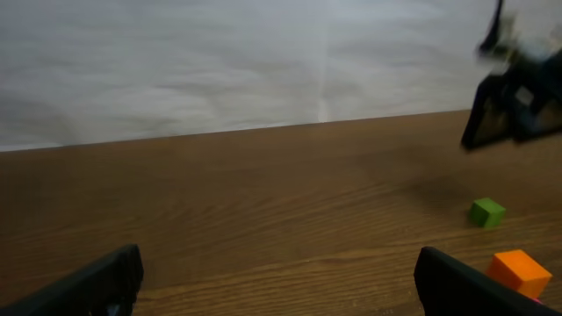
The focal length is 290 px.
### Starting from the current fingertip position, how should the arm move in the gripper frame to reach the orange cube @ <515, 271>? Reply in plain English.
18.0 centimetres to the right, 10.0 centimetres down and 9.7 centimetres forward to reach the orange cube @ <515, 271>.

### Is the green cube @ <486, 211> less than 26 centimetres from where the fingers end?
No.

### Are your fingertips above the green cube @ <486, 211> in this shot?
No.

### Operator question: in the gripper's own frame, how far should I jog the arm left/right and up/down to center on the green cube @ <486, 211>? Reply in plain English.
Aligning the claw with the green cube @ <486, 211> in the gripper frame takes 25.3 centimetres to the right and 14.4 centimetres down.

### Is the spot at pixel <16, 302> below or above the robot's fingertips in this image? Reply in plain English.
The spot at pixel <16, 302> appears below the robot's fingertips in the image.

